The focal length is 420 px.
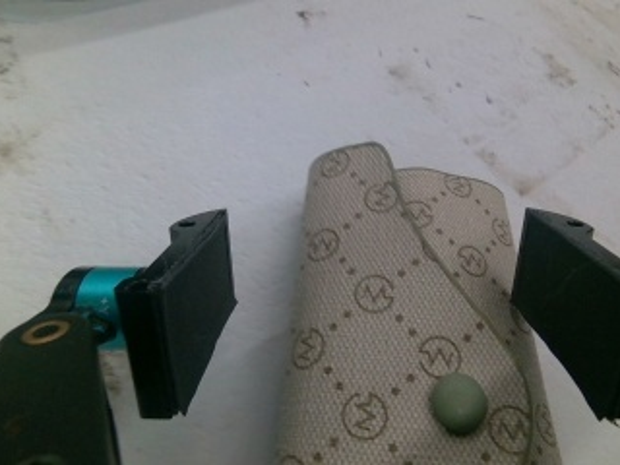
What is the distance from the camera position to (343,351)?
9.5 centimetres

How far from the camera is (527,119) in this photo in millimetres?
166

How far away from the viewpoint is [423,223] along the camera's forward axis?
4.50 inches

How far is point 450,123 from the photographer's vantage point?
0.160m

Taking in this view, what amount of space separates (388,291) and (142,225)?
0.248 ft

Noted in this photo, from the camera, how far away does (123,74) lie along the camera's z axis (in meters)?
0.159

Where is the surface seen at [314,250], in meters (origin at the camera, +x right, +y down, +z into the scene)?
(0.001, 0.005, 0.112)

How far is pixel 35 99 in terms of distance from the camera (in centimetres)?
15.0

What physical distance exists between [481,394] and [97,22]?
190mm

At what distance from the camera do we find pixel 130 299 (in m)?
0.067

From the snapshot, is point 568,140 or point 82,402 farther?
point 568,140

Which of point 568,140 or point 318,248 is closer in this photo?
point 318,248

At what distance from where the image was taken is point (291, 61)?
0.170 m

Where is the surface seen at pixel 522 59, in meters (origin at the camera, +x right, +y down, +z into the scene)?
(0.097, -0.079, 0.185)

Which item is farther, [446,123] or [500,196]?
[446,123]

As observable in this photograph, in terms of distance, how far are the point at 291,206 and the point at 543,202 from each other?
9.0cm

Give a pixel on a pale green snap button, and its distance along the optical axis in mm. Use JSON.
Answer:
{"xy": [458, 403], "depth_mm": 86}

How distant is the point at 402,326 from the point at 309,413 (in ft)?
0.093

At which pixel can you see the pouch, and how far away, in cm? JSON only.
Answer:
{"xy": [392, 310], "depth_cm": 9.9}
